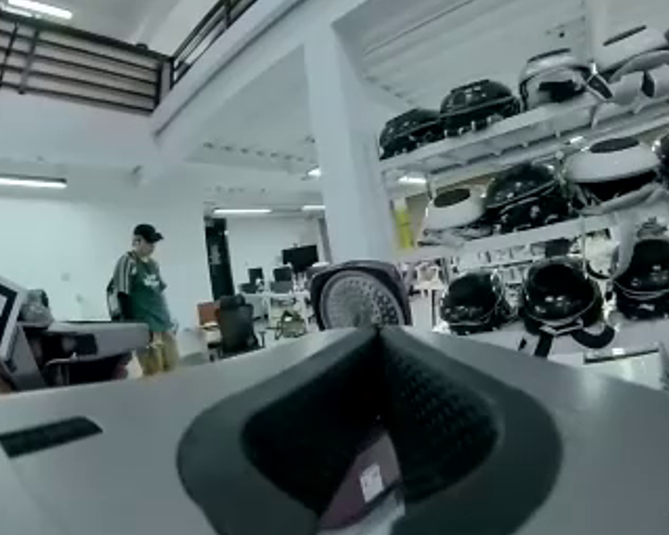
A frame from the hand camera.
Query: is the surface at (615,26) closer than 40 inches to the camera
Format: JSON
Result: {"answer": false}
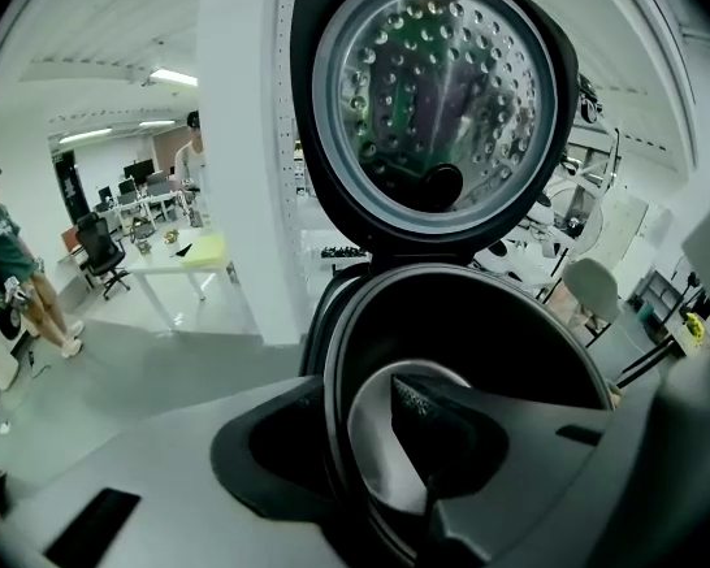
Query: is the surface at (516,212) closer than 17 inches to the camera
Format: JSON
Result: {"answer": true}
